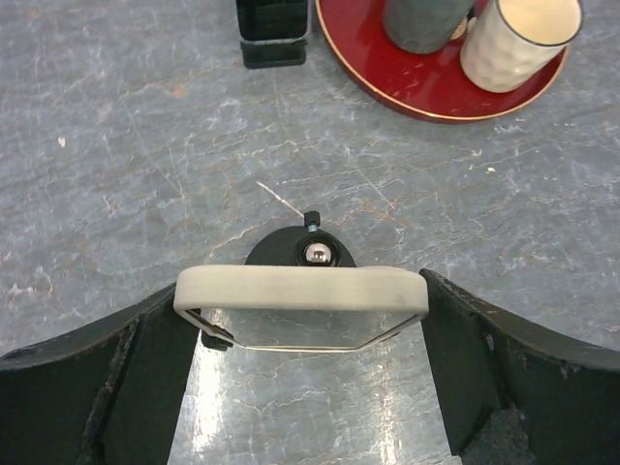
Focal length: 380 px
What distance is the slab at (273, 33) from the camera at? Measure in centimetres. 38
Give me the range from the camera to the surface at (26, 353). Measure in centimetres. 8
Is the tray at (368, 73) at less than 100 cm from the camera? yes
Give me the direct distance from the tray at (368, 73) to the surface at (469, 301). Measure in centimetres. 37
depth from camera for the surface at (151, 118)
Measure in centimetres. 39
